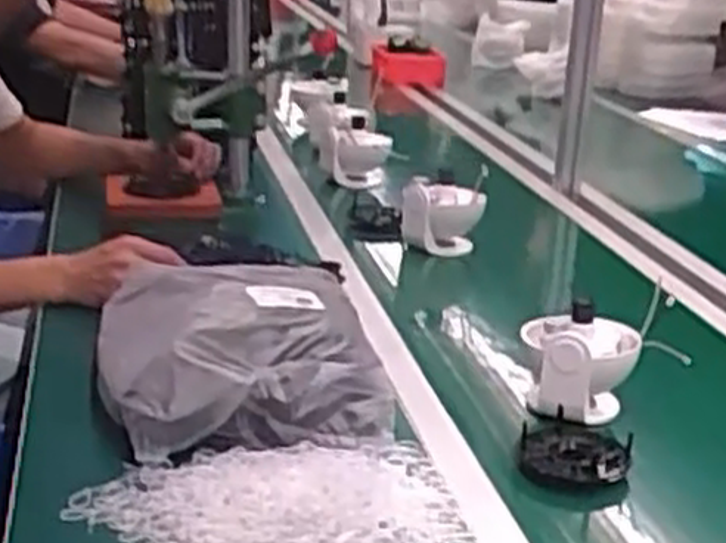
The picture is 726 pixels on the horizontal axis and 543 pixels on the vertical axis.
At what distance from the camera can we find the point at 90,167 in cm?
166.9

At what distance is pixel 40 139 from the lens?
5.560 ft

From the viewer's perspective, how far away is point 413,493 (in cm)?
88.9

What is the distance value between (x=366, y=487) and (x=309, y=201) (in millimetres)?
974

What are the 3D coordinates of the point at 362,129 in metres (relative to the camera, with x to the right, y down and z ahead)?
(0.001, -0.230, 1.856)

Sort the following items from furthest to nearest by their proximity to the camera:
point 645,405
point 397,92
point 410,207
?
1. point 397,92
2. point 410,207
3. point 645,405

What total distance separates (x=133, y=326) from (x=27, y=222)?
1007 mm

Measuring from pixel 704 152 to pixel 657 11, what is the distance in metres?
0.45

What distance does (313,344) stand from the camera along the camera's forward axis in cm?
102.7

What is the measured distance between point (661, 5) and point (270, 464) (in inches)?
88.17

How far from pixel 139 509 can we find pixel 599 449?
0.39 metres

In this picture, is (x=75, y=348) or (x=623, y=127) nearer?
(x=75, y=348)

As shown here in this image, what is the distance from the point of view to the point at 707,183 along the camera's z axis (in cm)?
257.8

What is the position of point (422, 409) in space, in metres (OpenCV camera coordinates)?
(0.056, 0.130, 1.052)

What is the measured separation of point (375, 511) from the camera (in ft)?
2.79

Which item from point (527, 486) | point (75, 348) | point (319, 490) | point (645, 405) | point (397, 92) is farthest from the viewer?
point (397, 92)

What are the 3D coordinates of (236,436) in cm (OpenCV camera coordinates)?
(-10.8, 14.1, 96.6)

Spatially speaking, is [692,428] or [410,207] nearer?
[692,428]

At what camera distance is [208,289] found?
1.11 meters

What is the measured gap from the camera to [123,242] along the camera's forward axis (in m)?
1.23

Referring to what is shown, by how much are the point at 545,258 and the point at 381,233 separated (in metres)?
0.24

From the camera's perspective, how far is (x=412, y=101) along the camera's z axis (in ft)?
8.20

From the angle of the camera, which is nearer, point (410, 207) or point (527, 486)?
point (527, 486)
